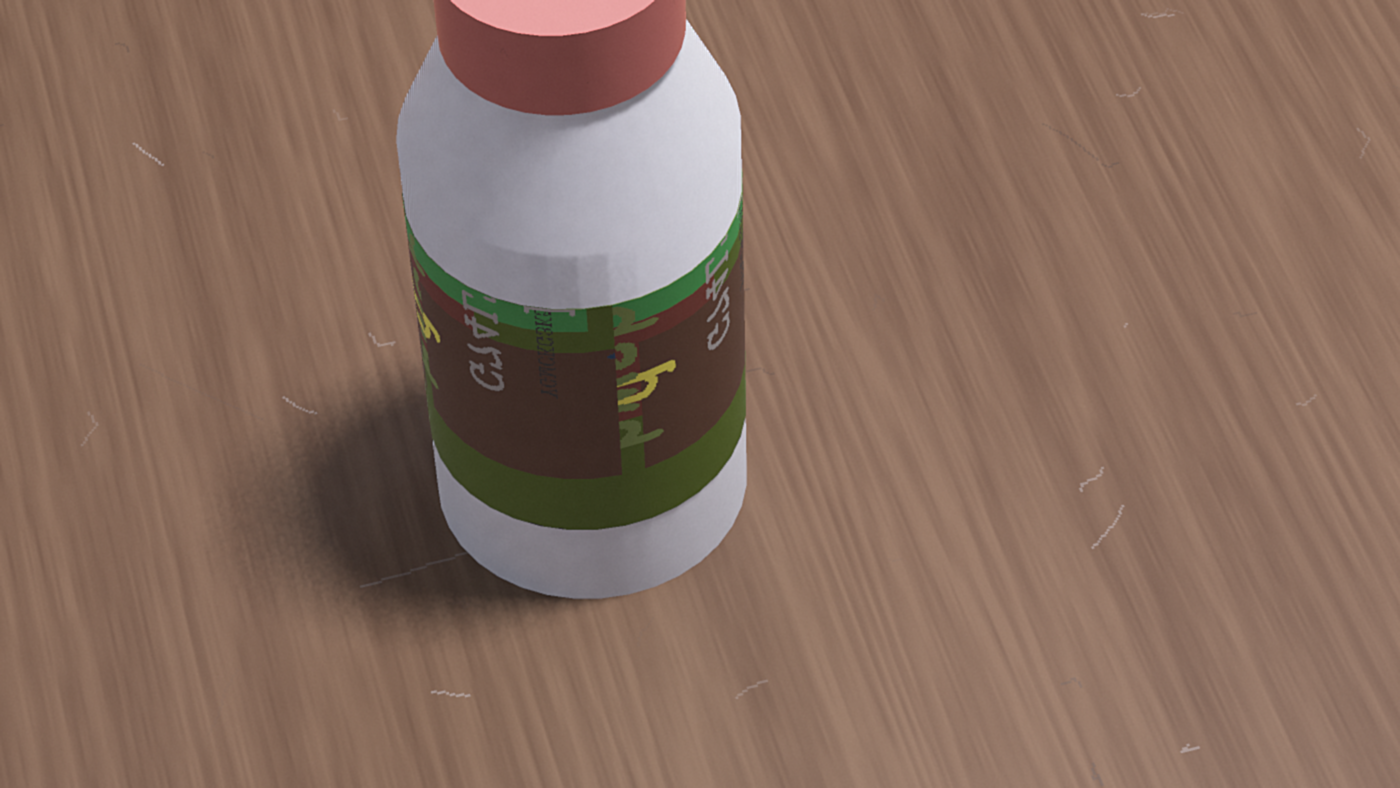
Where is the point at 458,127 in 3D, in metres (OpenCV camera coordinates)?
(-0.029, -0.032, 0.431)

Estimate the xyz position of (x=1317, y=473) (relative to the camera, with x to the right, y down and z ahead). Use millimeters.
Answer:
(85, 11, 496)

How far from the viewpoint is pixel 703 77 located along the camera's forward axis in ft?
1.435

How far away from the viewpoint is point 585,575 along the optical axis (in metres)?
0.481

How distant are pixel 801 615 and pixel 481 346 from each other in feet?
0.206

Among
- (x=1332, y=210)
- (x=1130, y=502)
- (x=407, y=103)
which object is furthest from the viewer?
(x=1332, y=210)

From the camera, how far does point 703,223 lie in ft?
1.445

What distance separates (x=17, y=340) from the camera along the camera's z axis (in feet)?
1.696

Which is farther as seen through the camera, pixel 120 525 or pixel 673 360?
pixel 120 525

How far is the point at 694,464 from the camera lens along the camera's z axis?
1.549ft

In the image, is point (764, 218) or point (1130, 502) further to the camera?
point (764, 218)

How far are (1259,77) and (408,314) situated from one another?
135 mm

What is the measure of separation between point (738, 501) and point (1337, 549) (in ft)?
0.267

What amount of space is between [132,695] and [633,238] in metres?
0.099

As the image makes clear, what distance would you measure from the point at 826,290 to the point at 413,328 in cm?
6.0

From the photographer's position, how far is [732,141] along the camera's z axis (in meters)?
0.443

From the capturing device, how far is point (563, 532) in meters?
0.474

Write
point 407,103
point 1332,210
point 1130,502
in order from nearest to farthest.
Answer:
point 407,103, point 1130,502, point 1332,210

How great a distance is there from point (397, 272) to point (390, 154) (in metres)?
0.024

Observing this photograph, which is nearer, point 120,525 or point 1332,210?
point 120,525

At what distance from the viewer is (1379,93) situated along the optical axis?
0.544 metres

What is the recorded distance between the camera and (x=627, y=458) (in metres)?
0.463

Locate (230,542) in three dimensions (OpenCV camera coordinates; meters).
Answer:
(-0.064, 0.020, 0.492)
